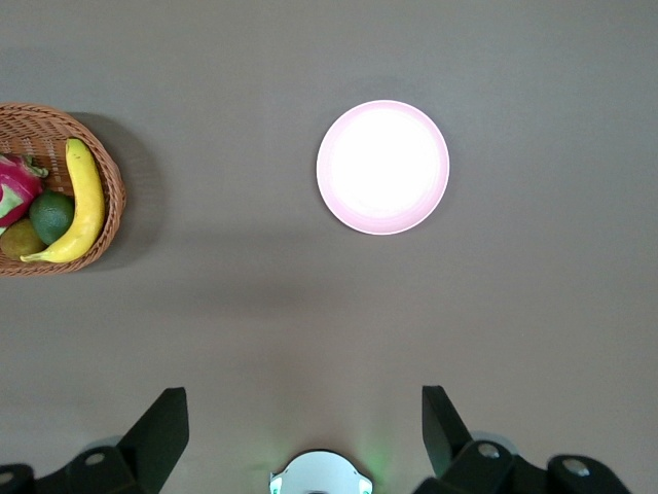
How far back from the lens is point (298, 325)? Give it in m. 0.674m, roughly.
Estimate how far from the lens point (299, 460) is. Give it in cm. Around 71.1cm.
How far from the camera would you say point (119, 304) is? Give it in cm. 67.5cm, roughly.
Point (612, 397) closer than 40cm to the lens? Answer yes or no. No
